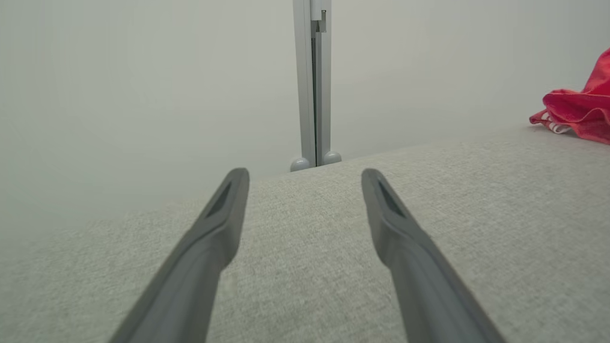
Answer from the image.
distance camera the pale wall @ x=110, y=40 The distance from the camera to the pale wall @ x=110, y=40 is 38.5 centimeters.
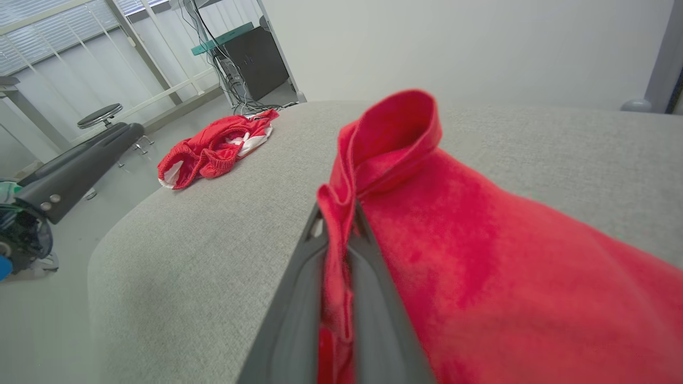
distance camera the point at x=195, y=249 The distance from the camera to the point at x=195, y=249 is 26.5 centimeters.
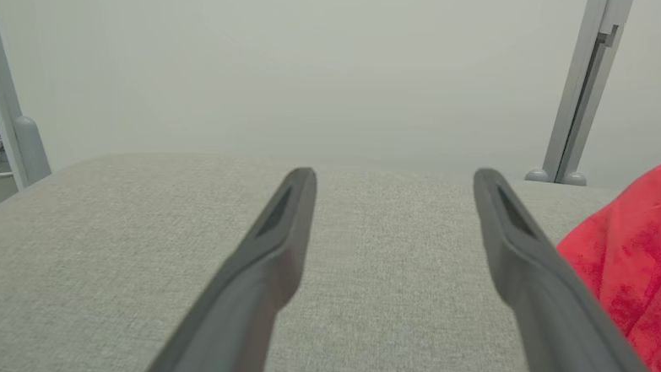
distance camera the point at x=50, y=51 The distance from the camera to the point at x=50, y=51 is 76.6 centimeters.
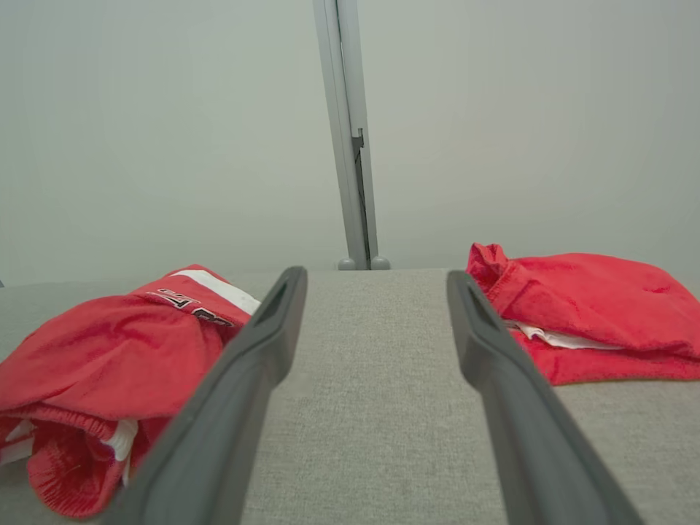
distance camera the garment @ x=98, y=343 The distance from the camera to the garment @ x=98, y=343 is 20.1 centimeters.
